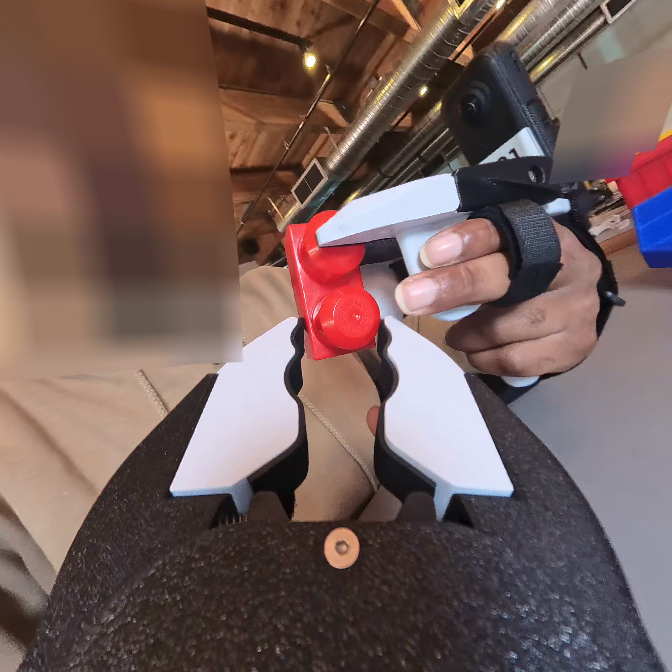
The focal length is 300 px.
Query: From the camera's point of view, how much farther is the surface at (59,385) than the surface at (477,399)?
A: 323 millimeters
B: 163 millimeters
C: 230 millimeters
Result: B
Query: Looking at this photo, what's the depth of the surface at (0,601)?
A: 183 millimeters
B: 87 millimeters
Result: A
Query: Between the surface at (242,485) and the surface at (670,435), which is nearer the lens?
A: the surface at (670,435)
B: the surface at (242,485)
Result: B
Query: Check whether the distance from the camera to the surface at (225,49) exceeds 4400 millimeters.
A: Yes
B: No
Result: B
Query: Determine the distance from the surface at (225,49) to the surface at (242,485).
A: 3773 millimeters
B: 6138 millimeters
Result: A
